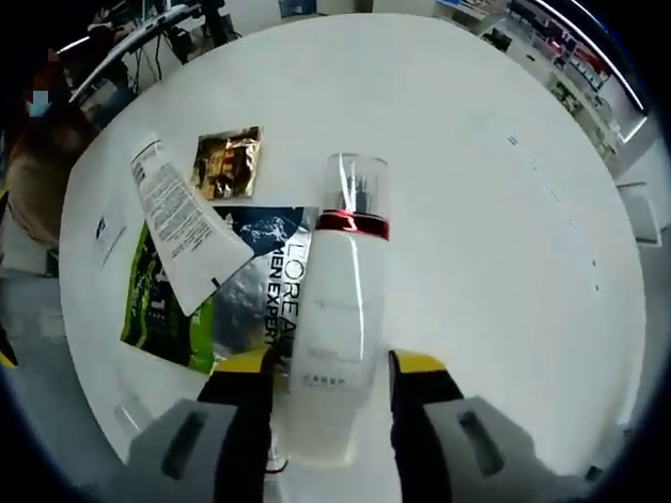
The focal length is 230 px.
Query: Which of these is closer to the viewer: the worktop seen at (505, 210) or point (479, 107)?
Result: The worktop seen at (505, 210).
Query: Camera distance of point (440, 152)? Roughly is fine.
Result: 17 cm.
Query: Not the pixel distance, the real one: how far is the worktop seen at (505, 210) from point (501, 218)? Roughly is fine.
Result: 1 cm.
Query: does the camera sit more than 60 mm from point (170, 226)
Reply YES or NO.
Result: YES.
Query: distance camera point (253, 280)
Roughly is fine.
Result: 13 cm.
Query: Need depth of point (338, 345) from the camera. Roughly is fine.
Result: 9 cm.
